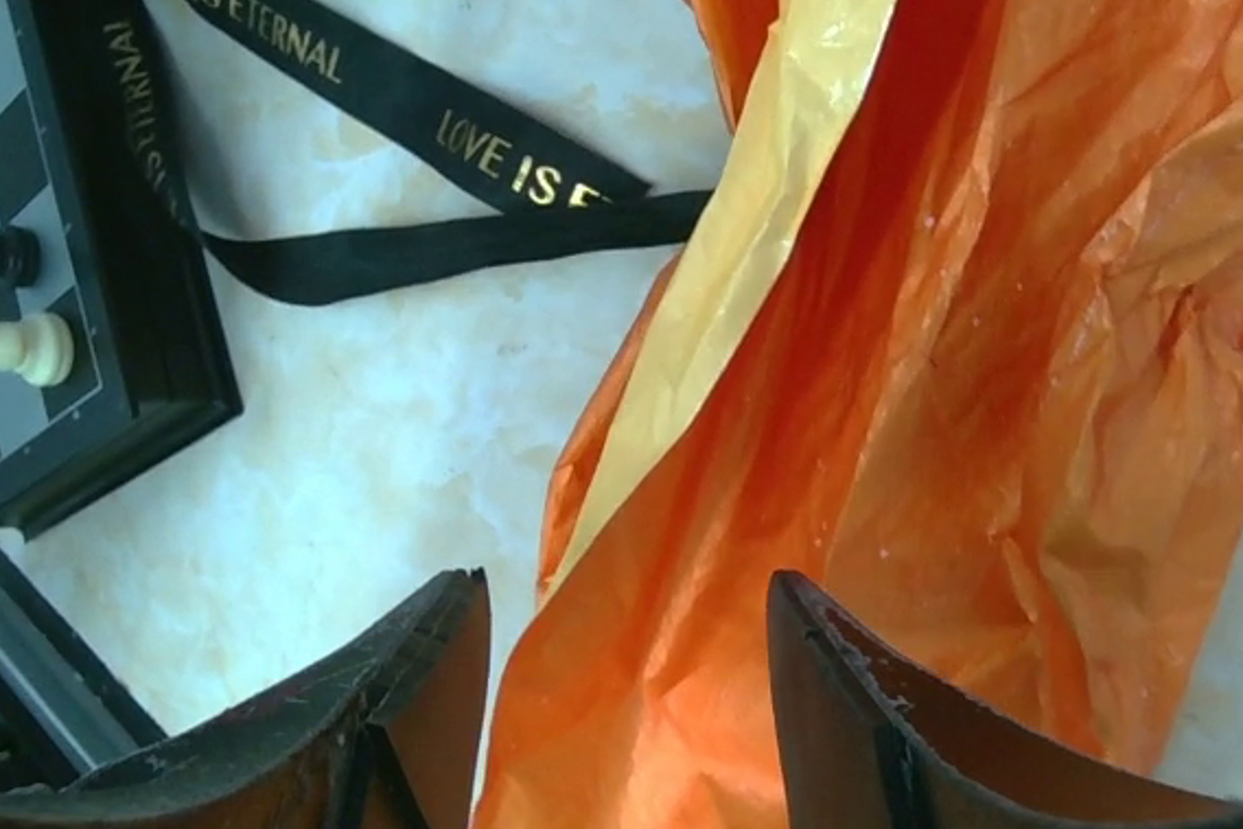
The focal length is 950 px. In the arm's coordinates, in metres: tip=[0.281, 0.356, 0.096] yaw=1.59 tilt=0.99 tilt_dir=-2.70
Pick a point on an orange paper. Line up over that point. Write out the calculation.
Orange paper: pixel (1145, 101)
Spot straight below the gripper: (759, 558)
Gap right in the image ≈ 0.071 m
Gap up in the image ≈ 0.072 m
Image right, in the arm's axes = (cos(yaw), sin(yaw)) = (cos(1.59), sin(1.59)) = (-0.019, 1.000)
Image up, in the arm's axes = (-sin(yaw), cos(yaw)) = (-1.000, -0.019)
Move = gap right · image right + gap up · image up = 0.071 · (-0.019, 1.000) + 0.072 · (-1.000, -0.019) = (-0.073, 0.070) m
New position = tip + move = (0.281, 0.356) + (-0.073, 0.070) = (0.208, 0.426) m
Distance to move = √((-0.073)² + 0.070²) = 0.101 m
Lined up before the move (within 0.02 m)? 0.101 ≥ 0.02, so no
